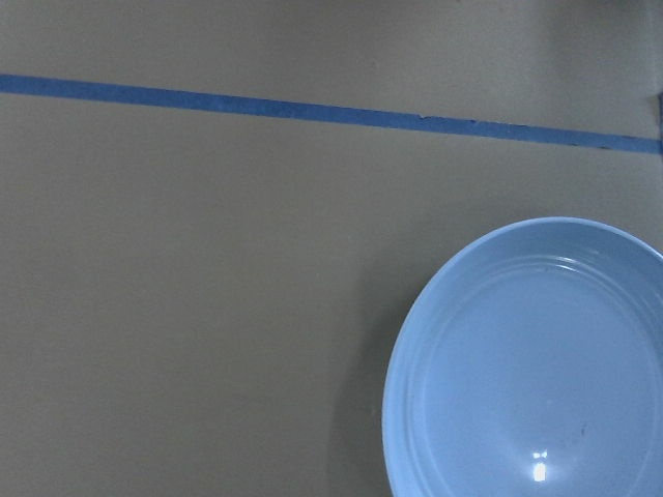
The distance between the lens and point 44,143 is 238 millimeters.
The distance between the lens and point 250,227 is 250 millimeters.
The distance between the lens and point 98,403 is 226 millimeters.
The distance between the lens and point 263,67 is 264 millimeters.
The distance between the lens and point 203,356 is 237 millimeters.
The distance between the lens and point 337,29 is 275 millimeters.
